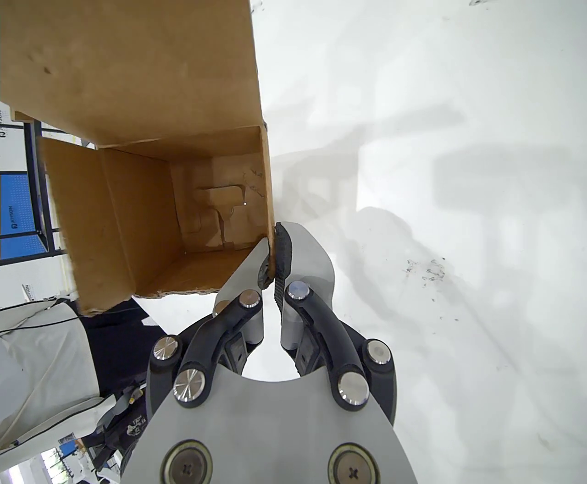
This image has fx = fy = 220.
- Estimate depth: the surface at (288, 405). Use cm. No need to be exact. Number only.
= 5
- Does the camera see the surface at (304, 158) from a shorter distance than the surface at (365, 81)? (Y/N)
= N.
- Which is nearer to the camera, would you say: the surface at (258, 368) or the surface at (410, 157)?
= surface at (410, 157)
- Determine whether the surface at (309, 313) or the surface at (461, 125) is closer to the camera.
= surface at (309, 313)
